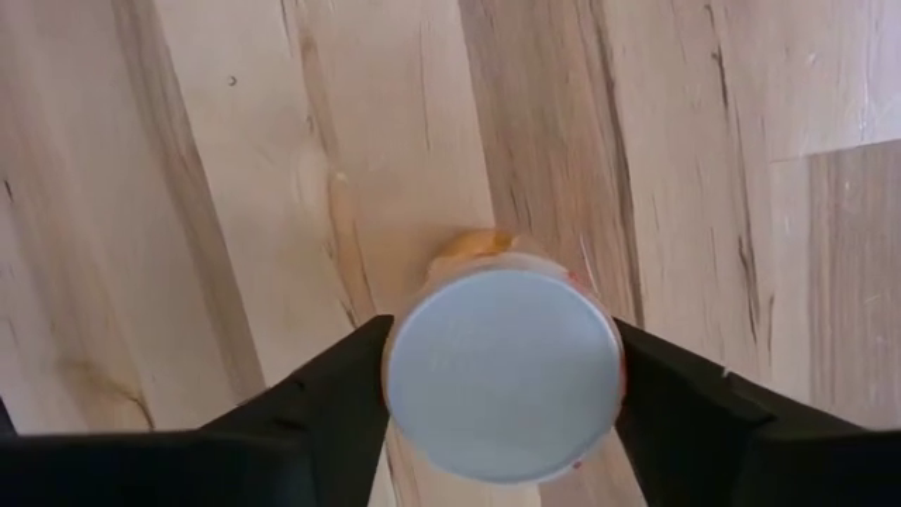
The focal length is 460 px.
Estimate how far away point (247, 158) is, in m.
0.145
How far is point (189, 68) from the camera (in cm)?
13.9
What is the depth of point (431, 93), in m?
0.140
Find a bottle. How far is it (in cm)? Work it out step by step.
Location: (503, 373)
Edge pixels: (429, 460), (573, 276)
Apparent span = sqrt((573 - 429)**2 + (460 - 276)**2) = 234 px
Real span ~ 4.6 cm
Distance = focal length * real span / apparent span = 460 * 4.6 / 234 = 9.0 cm
